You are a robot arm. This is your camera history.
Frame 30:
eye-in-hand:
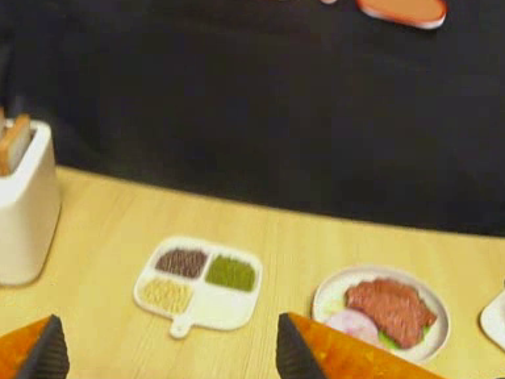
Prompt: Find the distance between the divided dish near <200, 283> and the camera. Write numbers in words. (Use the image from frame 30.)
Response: Fifty-eight centimetres

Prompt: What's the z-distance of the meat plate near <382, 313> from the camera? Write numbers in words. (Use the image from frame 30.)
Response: Fifty-five centimetres

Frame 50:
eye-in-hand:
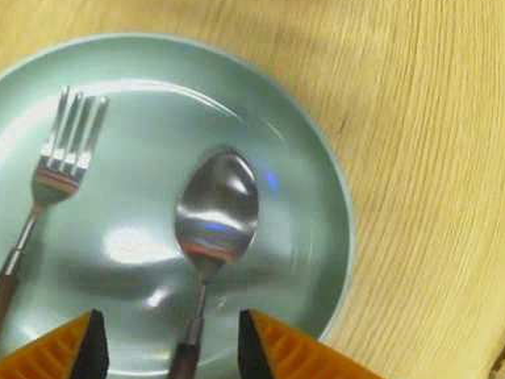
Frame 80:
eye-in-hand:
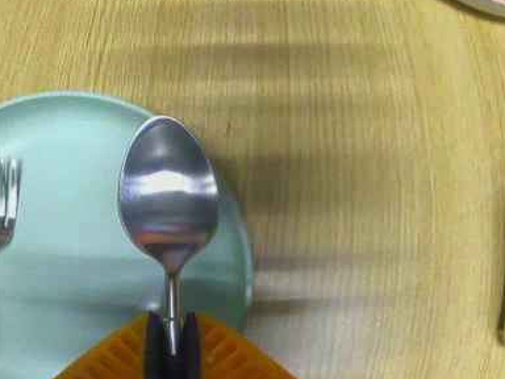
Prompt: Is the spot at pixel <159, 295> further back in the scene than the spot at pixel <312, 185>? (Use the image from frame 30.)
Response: Nope

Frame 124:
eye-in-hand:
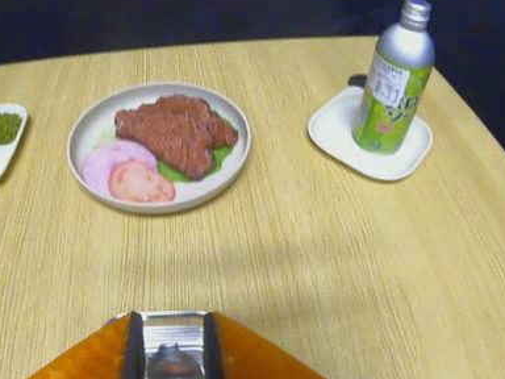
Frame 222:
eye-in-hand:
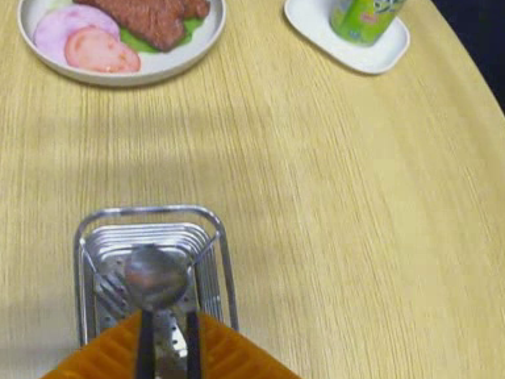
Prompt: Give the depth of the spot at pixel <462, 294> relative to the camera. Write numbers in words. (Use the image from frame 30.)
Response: Sixty-three centimetres

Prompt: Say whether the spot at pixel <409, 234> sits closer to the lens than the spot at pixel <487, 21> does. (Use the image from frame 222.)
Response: Yep

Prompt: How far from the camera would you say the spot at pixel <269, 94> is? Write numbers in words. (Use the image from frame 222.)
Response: Thirty-nine centimetres

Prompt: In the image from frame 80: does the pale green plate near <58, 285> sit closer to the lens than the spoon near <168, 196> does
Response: Nope

